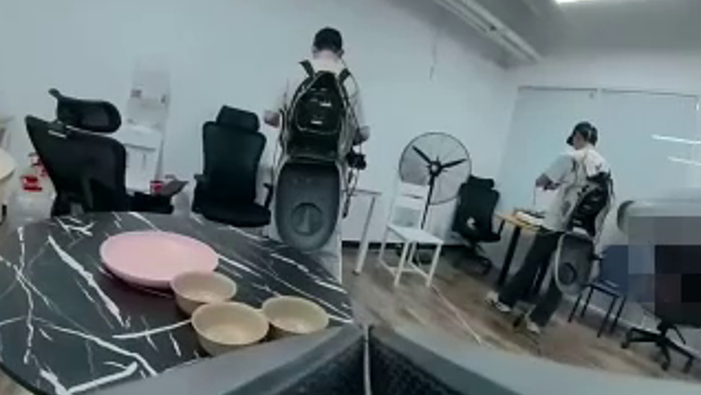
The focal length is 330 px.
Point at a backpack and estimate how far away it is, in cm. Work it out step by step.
Position in the image: (318, 120)
Edges: (315, 160), (321, 71)
Size in the image = √((321 - 315)² + (160 - 71)²) = 89 px
Physical size ≈ 44.7 cm
Distance = focal length · physical size / size in the image = 330 · 44.7 / 89 = 165.7 cm
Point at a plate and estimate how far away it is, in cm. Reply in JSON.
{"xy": [146, 259], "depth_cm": 63.9}
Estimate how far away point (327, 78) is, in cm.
164.2
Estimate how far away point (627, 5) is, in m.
3.037
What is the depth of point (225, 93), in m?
2.433
